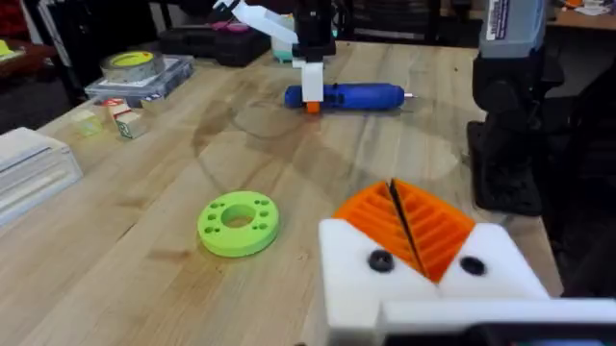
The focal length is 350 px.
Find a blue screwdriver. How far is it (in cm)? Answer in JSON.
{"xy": [364, 96], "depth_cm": 58.2}
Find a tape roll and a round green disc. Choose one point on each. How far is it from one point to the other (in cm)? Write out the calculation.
Tape roll: at (131, 66), depth ≈ 64.9 cm
Round green disc: at (238, 219), depth ≈ 40.1 cm
Offset across the image ≈ 35.2 cm
Depth offset = 64.9 - 40.1 = 24.8 cm
Straight-line distance = √(offset across the image² + depth offset²) = √(35.2² + 24.8²) = 43.1 cm
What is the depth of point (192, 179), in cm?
47.1
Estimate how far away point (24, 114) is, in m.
2.604
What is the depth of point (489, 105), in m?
0.388
